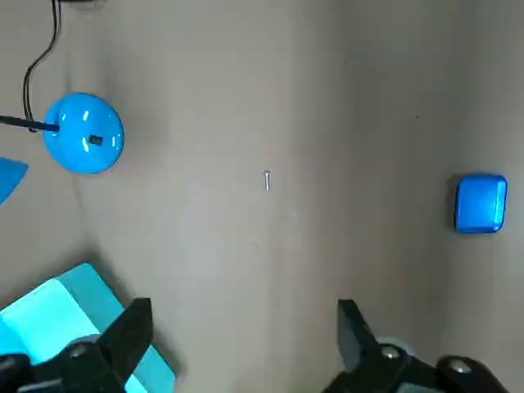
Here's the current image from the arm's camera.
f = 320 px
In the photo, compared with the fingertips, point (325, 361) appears lower.
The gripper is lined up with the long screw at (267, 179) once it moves 0.8 cm to the right and 3.5 cm up.
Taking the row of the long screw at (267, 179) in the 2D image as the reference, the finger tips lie below it.
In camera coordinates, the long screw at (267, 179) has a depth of 58.2 cm.
